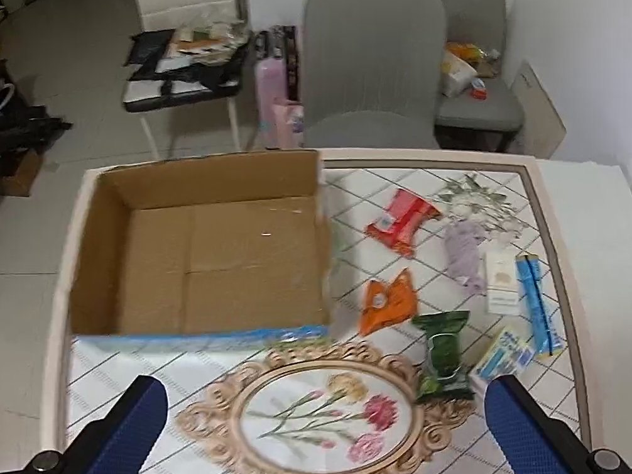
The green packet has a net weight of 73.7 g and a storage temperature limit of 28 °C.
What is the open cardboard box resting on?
The cardboard box is on a table with a patterned, floral covering.
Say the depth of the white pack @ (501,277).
I'd estimate 58.3 cm.
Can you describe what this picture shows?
A gripper's two dark jaws reach over a floral-patterned table holding an empty cardboard box and an assortment of small colourful packets and other items, with chairs behind it.
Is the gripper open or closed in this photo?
Open
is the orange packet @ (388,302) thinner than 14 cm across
Yes.
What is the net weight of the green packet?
73.7 g
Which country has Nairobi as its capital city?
Kenya
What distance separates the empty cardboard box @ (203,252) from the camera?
It's about 57.3 cm away.
